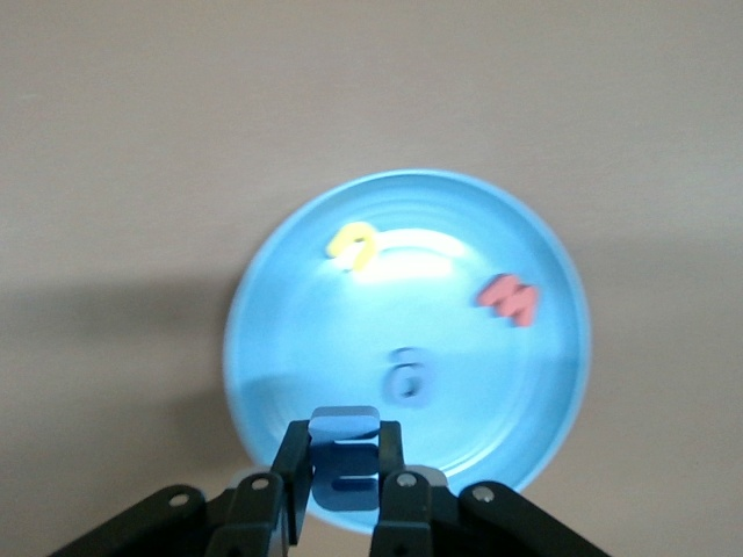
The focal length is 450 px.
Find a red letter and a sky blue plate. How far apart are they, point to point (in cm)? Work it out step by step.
Red letter: pixel (507, 297), depth ~ 26.3 cm
Sky blue plate: pixel (464, 383), depth ~ 26.6 cm
Offset in the image plane ~ 5.7 cm
Depth offset = 26.6 - 26.3 = 0.3 cm
Distance = sqrt(offset in the image plane**2 + depth offset**2) = sqrt(5.7**2 + 0.3**2) = 5.7 cm
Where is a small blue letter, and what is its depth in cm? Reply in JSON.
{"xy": [405, 377], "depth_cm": 25.9}
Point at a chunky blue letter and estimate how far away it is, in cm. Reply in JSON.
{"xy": [346, 464], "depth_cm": 13.8}
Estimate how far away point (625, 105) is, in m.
0.283
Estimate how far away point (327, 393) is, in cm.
25.1
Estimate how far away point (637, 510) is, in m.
0.297
